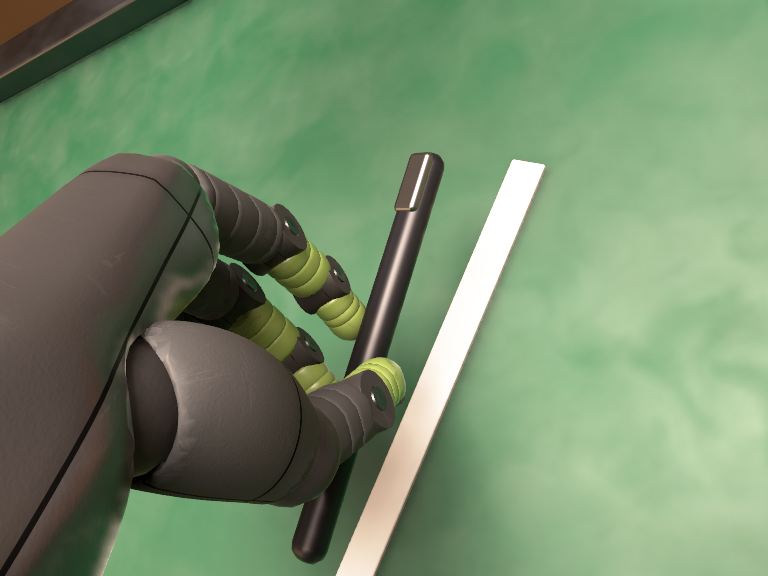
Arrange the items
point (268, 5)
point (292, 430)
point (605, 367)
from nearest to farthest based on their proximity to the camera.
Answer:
point (292, 430), point (605, 367), point (268, 5)

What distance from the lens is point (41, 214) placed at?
106mm

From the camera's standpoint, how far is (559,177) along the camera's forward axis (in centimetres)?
24.9

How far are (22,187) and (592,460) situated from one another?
45.7 cm

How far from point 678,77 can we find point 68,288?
9.09 inches

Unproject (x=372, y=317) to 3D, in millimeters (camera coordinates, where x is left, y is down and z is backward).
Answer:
(4, 9, -198)

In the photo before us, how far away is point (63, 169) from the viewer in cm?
45.1

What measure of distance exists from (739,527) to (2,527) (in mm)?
193

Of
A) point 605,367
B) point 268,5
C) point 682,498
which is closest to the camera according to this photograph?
point 682,498

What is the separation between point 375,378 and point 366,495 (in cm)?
9.8

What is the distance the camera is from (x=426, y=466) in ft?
0.78

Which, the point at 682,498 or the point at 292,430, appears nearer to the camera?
the point at 292,430

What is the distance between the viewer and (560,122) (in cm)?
25.6

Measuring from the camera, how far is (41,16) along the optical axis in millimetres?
1794

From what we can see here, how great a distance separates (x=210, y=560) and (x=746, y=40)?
0.994 ft

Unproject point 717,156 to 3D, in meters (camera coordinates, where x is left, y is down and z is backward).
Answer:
(-0.119, -0.047, -0.220)

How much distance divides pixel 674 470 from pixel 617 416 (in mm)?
24

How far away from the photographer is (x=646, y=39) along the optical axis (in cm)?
24.9

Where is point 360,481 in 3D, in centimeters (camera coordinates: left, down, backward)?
(1.0, 7.8, -25.1)

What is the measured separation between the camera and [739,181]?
8.42 inches

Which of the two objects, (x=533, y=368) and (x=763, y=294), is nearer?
(x=763, y=294)

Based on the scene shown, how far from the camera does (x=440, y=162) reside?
0.21 m

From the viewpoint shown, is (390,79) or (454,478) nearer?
(454,478)
